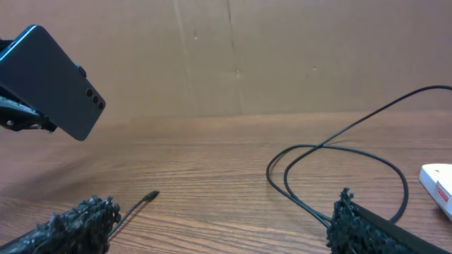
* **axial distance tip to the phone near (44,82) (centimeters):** 19.4
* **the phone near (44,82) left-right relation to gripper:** left
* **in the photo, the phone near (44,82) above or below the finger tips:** above
